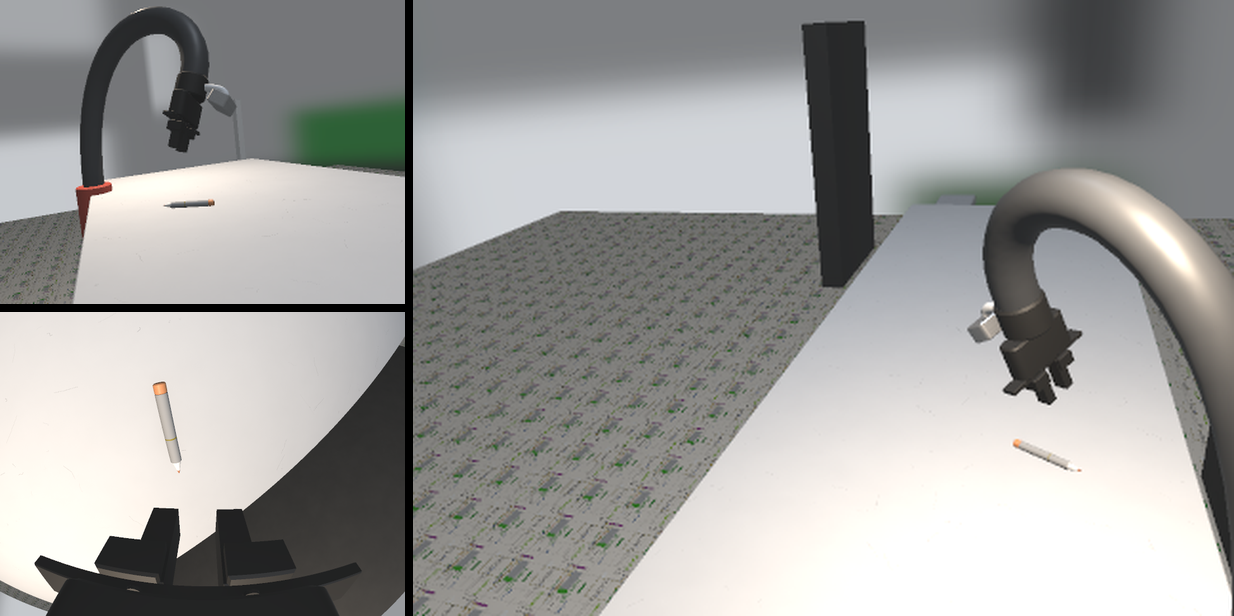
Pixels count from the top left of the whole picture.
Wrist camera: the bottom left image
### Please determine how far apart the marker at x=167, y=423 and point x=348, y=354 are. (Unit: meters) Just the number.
0.281

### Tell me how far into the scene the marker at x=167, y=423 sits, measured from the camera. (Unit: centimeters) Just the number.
15.8

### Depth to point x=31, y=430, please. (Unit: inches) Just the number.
4.9

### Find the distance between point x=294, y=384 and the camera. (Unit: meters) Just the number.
0.189

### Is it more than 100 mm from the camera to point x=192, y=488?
yes

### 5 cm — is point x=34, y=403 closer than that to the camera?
no

